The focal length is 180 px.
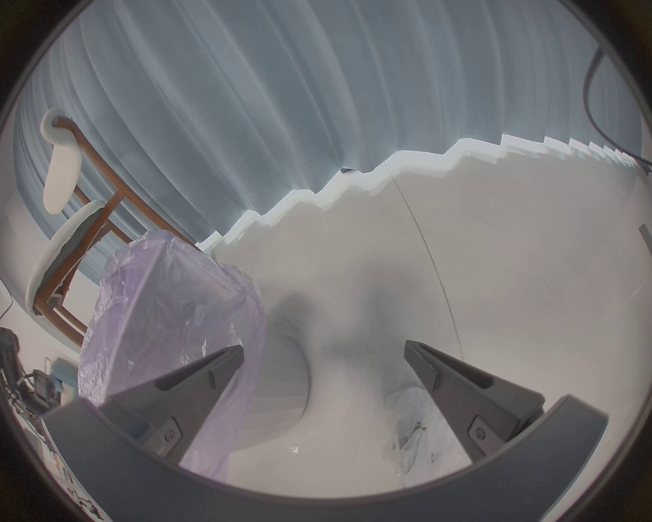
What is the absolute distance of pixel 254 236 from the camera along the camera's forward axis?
0.535 m

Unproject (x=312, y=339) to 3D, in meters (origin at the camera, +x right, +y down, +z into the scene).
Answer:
(-0.022, 0.125, 0.272)

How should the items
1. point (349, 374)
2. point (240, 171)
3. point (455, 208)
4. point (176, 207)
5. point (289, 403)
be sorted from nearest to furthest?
point (289, 403)
point (349, 374)
point (455, 208)
point (240, 171)
point (176, 207)

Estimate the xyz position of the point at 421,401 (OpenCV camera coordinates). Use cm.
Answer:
(10.6, 15.4, 14.6)

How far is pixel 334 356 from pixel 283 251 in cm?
27.9

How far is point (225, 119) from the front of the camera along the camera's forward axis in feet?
1.138

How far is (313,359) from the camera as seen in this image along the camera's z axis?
0.250 m

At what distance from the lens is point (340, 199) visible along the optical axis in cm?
46.4

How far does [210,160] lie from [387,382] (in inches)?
28.46

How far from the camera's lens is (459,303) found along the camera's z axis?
21.0 cm

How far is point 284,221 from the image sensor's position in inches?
20.06

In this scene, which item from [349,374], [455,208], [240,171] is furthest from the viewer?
[240,171]

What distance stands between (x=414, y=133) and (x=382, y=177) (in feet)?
0.532

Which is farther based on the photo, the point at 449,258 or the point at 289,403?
the point at 449,258

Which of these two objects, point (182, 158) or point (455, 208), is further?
point (182, 158)

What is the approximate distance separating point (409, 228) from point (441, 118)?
1.023ft

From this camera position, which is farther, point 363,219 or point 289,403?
point 363,219

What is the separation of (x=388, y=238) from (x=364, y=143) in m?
0.263

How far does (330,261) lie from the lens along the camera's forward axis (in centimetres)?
35.5

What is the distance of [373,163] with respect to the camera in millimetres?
430

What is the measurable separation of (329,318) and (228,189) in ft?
1.848

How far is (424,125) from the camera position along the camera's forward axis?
0.351m

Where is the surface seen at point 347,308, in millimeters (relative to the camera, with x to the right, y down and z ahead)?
(36, 76, 282)
